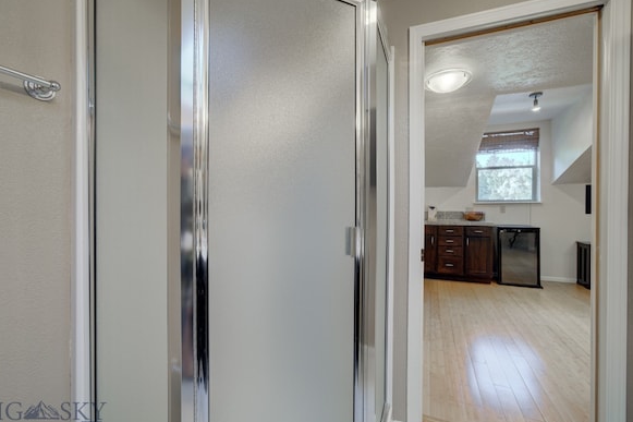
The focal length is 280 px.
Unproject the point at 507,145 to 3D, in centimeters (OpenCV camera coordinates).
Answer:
(327, -113, 469)

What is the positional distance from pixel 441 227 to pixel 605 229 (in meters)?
3.49

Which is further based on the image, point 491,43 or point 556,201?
point 556,201

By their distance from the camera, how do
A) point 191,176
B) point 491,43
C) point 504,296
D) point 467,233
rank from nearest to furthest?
point 191,176, point 491,43, point 504,296, point 467,233

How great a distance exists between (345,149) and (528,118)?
4926 millimetres

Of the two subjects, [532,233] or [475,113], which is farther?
[532,233]

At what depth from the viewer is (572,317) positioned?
9.69 feet

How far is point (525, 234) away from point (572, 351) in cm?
228

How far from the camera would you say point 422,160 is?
1461mm

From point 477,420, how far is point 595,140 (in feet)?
5.16

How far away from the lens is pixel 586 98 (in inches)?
131

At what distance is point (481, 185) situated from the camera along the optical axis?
4.88m

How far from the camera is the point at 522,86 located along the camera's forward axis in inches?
101

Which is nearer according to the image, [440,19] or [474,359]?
[440,19]

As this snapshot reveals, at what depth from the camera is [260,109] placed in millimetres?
852

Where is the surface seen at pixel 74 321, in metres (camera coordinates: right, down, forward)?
(-0.82, 0.37, 0.97)

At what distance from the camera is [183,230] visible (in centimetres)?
75

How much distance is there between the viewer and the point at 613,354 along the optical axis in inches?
44.9

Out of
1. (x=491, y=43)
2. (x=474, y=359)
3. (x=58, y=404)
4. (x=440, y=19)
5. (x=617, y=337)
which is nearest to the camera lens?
(x=58, y=404)

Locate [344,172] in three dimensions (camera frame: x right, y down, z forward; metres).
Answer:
(0.10, -0.14, 0.98)

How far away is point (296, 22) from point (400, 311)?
1397 millimetres

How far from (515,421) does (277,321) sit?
5.30 feet

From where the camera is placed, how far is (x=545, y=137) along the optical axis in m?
4.45
